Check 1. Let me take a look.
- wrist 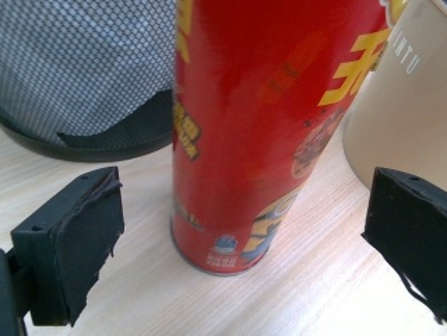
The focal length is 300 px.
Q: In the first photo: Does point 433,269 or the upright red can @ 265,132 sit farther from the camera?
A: The upright red can @ 265,132.
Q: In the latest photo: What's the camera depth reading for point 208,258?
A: 17.0 centimetres.
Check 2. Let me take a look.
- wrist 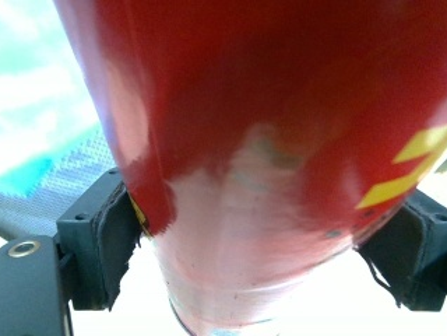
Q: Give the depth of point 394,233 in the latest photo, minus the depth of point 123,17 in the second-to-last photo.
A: -6.8 centimetres.
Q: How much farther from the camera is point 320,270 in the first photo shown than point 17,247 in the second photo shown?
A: 13.4 centimetres.
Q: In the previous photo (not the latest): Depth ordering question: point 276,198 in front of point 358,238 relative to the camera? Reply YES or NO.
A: YES.
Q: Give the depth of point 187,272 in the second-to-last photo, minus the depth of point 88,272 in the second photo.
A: 11.5 centimetres.
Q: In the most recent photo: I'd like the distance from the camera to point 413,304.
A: 7.6 centimetres.
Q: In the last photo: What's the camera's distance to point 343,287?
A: 26.0 centimetres.
